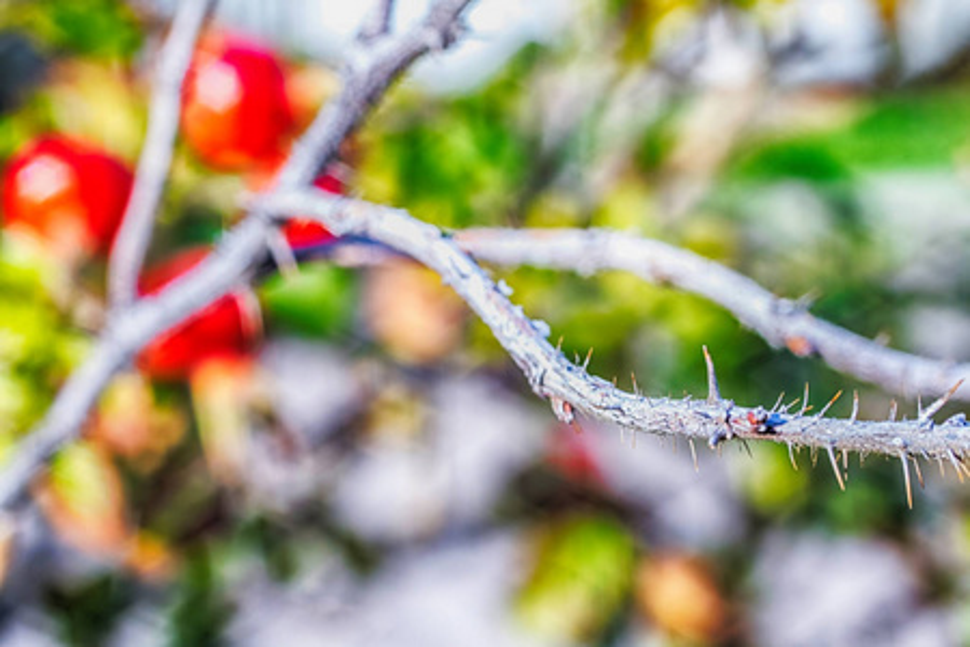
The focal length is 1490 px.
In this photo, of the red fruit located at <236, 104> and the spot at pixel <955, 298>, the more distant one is the spot at pixel <955, 298>.
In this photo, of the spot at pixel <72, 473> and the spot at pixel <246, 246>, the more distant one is the spot at pixel <72, 473>.
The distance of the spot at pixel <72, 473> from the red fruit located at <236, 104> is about 2.7 in.
